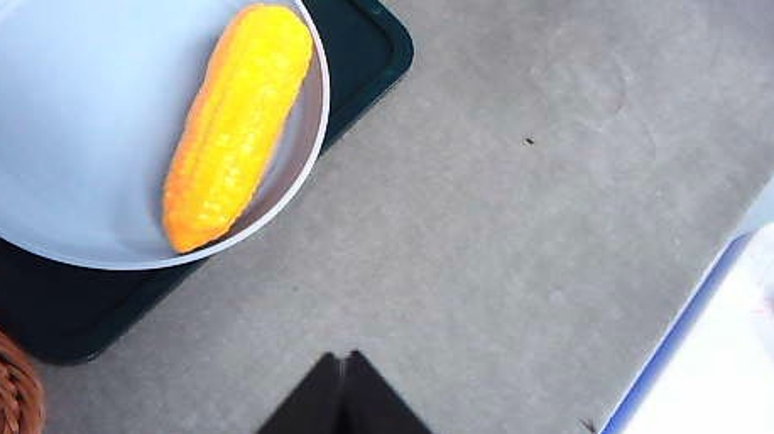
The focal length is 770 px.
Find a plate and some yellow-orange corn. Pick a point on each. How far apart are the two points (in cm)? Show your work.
Plate: at (63, 43), depth ~ 40.7 cm
Yellow-orange corn: at (257, 65), depth ~ 36.8 cm
Offset in the image plane ~ 10.9 cm
Depth offset = 40.7 - 36.8 = 3.9 cm
Total distance = sqrt(offset in the image plane**2 + depth offset**2) = sqrt(10.9**2 + 3.9**2) = 11.6 cm
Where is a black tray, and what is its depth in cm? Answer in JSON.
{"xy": [58, 309], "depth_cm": 36.2}
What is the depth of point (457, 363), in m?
0.402
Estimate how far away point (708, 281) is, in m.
0.459
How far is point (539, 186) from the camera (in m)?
0.451
